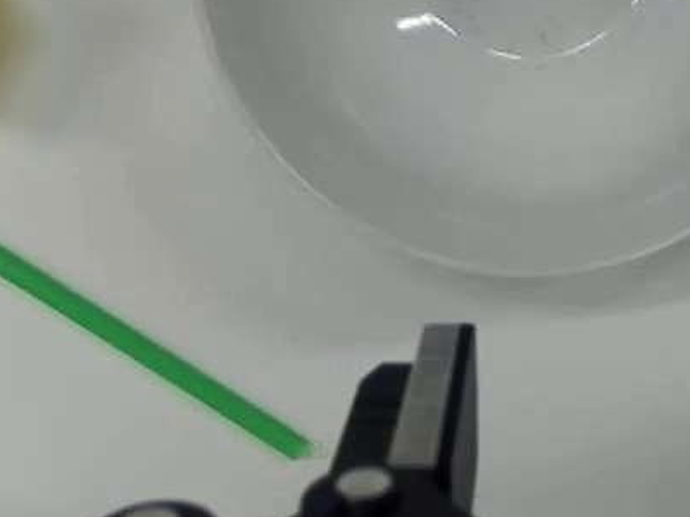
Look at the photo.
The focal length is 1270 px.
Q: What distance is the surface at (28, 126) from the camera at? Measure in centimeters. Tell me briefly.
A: Seen from the camera, the surface at (28, 126) lies at a depth of 39.8cm.
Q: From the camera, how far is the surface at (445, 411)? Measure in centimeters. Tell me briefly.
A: In camera coordinates, the surface at (445, 411) has a depth of 13.4cm.
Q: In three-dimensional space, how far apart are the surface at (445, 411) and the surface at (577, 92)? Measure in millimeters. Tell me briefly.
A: The estimated distance from the surface at (577, 92) to the surface at (445, 411) is 230mm.
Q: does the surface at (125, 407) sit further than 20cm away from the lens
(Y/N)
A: Y
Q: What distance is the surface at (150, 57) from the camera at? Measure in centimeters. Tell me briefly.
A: The surface at (150, 57) sits 38.5cm from the camera.
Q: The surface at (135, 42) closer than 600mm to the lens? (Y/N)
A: Y
